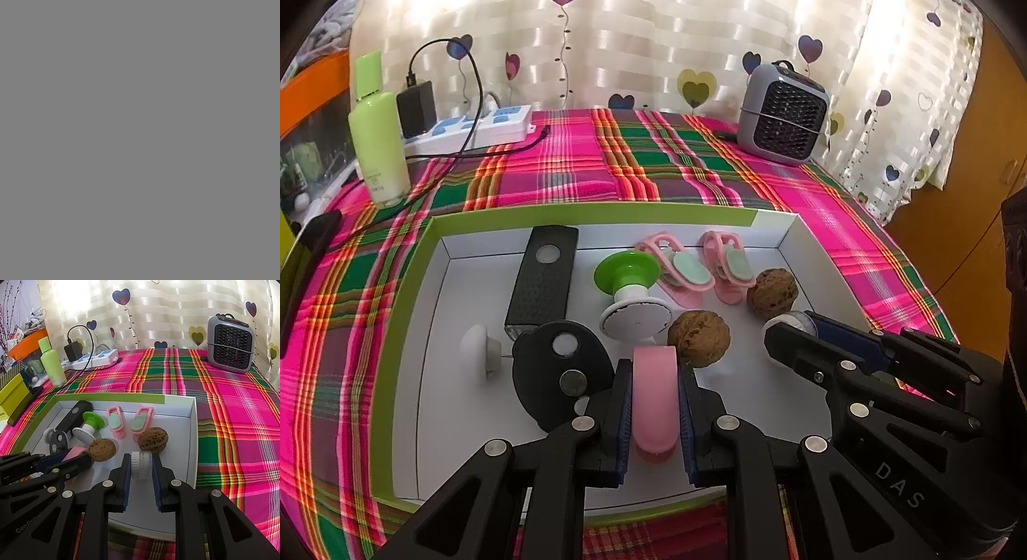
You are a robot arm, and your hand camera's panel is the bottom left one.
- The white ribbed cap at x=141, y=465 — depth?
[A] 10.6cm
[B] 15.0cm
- A
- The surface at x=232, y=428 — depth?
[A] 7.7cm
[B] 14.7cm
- B
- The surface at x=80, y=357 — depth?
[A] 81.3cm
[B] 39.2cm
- B
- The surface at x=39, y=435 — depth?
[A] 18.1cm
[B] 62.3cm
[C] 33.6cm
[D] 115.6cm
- A
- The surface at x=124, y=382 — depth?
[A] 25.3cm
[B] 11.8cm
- A
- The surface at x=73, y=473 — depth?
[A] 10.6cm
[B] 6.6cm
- A
